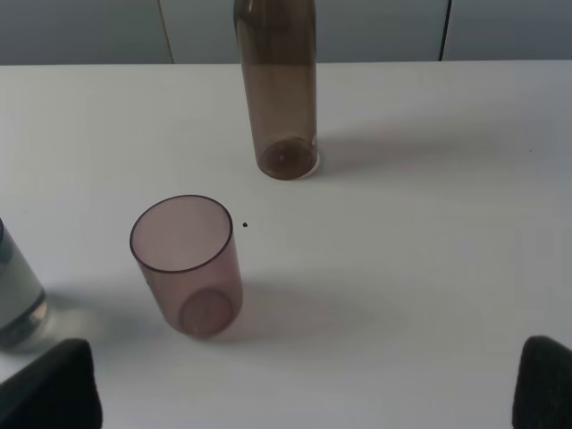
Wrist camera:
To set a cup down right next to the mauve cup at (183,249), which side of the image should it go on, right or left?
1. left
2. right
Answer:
1
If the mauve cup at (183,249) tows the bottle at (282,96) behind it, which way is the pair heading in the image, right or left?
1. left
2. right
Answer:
1
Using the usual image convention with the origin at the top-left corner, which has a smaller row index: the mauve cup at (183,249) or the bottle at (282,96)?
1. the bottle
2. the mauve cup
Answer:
1
